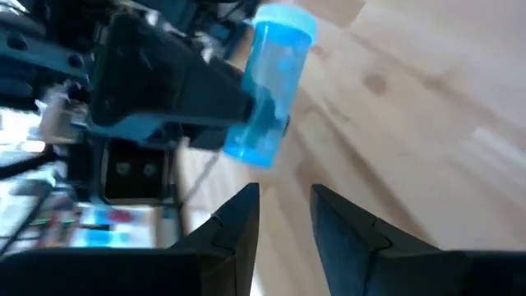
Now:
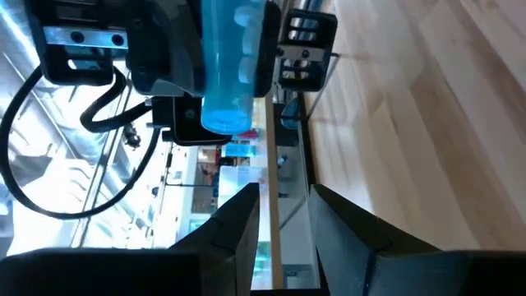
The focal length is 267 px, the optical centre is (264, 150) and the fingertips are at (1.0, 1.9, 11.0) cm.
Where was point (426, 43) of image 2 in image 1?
[304, 139]
